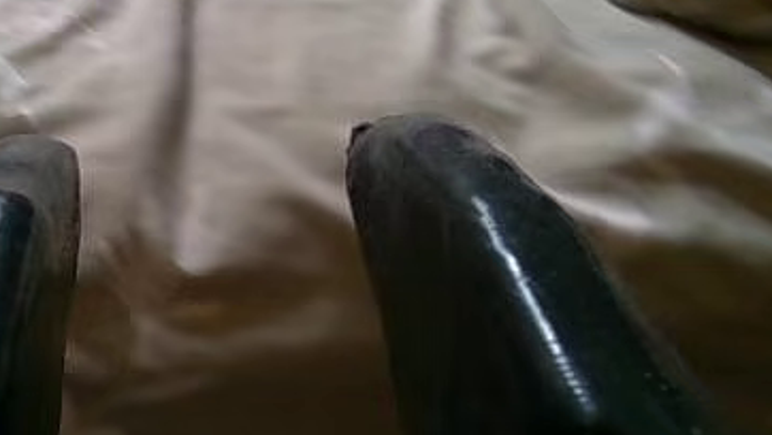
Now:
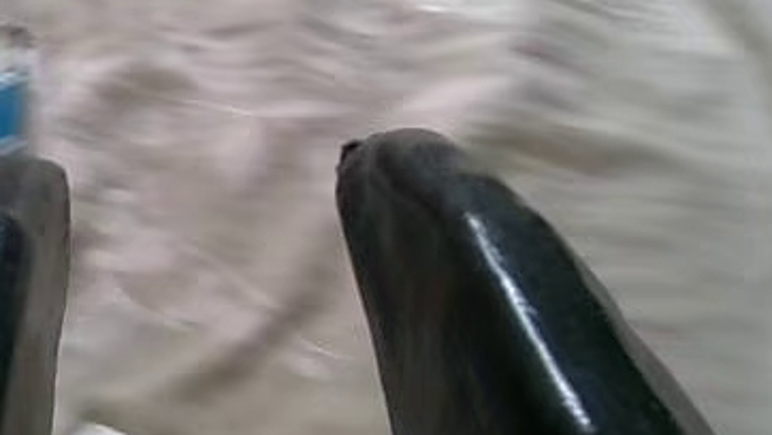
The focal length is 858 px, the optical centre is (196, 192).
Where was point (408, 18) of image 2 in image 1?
out of view
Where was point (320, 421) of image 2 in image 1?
[106, 68]
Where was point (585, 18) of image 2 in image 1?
out of view
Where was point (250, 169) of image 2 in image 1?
out of view
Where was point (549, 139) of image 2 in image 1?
out of view
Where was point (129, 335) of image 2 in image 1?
out of view
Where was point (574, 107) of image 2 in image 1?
out of view
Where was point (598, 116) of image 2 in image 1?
out of view
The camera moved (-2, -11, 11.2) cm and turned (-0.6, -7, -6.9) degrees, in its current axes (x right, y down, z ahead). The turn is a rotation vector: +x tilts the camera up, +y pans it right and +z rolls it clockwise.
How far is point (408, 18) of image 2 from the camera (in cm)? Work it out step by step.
Same point in image 1: out of view, so can't triangulate
Depth by eye ≈ 32.4 cm
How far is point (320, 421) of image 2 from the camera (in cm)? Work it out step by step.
Same point in image 1: (106, 68)
Lens distortion: small
Corrected for the turn = (106, 68) rotated by (0.6, 7, 6.9) degrees = (227, 56)
Shift in y = 56 − 421 = -365 px
Pixels from centre = 56 − 192 = -136 px
Depth = (focal length × move down − pixels from centre × move ahead) / shift = (858 × (-11) − (-136) × 11.2) / (-365) = (-9438 − (-1523.2)) / (-365) = -7914.8 / (-365) = 21.7 cm
